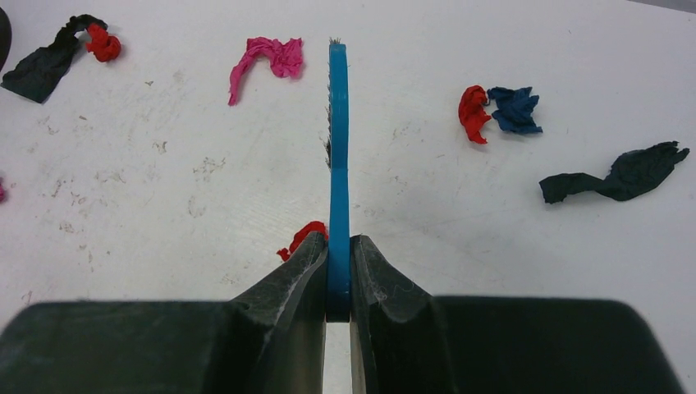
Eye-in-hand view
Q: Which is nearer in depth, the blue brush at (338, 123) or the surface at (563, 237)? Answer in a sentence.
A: Between the blue brush at (338, 123) and the surface at (563, 237), the one more in the foreground is the blue brush at (338, 123).
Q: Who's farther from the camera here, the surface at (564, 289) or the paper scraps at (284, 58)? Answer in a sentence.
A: Measured from the camera, the farther of the surface at (564, 289) and the paper scraps at (284, 58) is the paper scraps at (284, 58).
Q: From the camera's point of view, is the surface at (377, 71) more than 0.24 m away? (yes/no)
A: Yes.
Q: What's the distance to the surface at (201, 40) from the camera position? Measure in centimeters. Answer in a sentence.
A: The surface at (201, 40) has a depth from the camera of 45.3 cm.
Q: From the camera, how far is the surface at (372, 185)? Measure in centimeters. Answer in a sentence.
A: From where the picture was taken, the surface at (372, 185) is about 36.0 cm away.
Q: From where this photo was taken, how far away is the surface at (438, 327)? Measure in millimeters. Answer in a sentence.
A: The range from the camera to the surface at (438, 327) is 31 mm.
